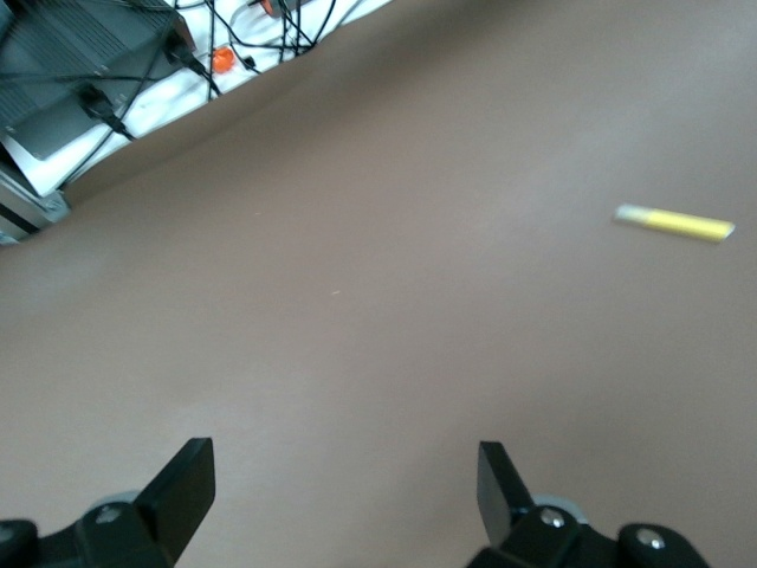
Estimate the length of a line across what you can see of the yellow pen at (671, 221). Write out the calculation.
True size ≈ 13.5 cm
Edge pixels: (616, 210), (730, 233)
Size in the image = sqrt((730 - 616)^2 + (233 - 210)^2) = 116 px
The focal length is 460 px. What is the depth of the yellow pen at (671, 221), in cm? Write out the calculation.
Depth = focal length * true size / size in the image = 460 * 13.5 / 116 = 53.5 cm
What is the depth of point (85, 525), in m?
0.103
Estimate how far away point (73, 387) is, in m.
0.455
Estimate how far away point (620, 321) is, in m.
0.499
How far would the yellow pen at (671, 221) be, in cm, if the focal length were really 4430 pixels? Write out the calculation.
Depth = focal length * true size / size in the image = 4430 * 13.5 / 116 = 515.6 cm
